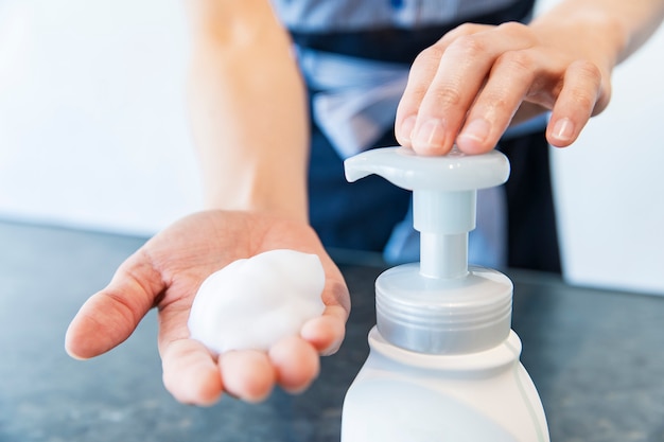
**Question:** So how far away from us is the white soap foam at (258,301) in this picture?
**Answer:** 21.7 inches

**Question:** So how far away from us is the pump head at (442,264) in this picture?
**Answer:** 21.2 inches

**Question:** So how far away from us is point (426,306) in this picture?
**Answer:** 20.6 inches

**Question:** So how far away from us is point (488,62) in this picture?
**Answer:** 22.6 inches

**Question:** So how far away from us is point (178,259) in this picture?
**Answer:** 25.3 inches

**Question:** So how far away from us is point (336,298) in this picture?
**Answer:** 23.8 inches

